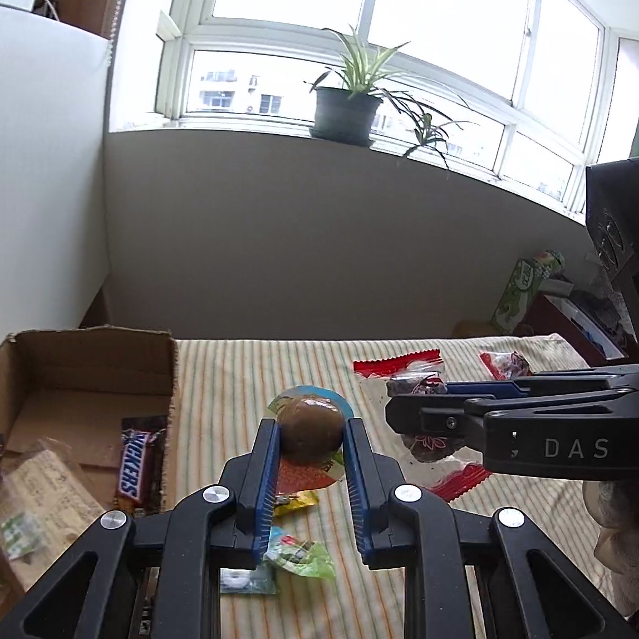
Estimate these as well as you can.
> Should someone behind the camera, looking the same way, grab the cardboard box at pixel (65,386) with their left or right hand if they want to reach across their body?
right
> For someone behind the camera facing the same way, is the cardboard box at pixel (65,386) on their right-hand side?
no
